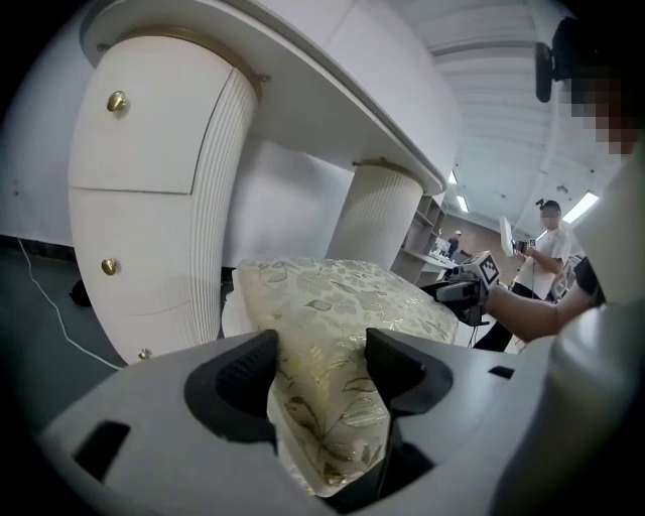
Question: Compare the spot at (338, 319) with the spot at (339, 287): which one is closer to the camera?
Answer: The spot at (338, 319).

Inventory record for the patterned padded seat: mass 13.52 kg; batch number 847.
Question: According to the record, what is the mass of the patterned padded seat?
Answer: 13.52 kg

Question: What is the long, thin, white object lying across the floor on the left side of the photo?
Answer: It is a cable.

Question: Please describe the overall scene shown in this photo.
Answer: The photo shows an indoor space with a large piece of pale furniture that has drawers and a fluted pedestal, in front of which is a padded seat with a leaf-patterned cover. The dark jaws of a gripper are positioned on either side of the seat. People are visible on the right and in the background, beneath ceiling lights.

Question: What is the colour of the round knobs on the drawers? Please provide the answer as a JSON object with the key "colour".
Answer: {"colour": "gold"}

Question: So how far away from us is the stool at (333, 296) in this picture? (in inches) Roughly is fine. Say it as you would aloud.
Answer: Five inches.

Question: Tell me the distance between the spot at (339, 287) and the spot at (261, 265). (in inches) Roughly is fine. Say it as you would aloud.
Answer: Three inches.

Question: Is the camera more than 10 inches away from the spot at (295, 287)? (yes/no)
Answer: No.

